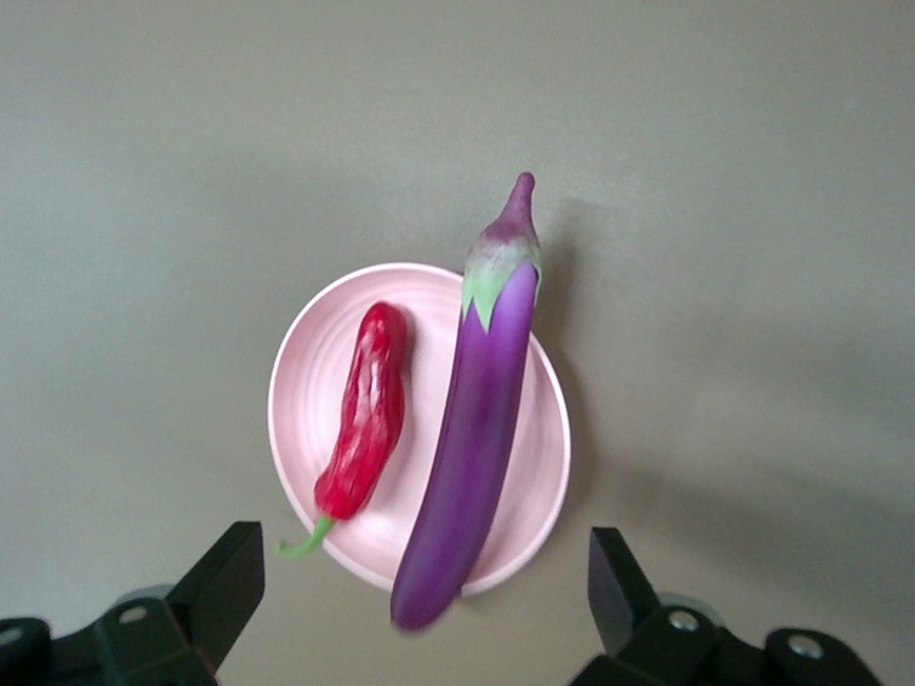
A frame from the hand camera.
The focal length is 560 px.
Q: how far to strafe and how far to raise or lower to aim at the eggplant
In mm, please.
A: 15 right, 14 up
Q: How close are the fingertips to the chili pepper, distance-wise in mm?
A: 168
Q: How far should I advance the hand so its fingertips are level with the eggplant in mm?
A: 104
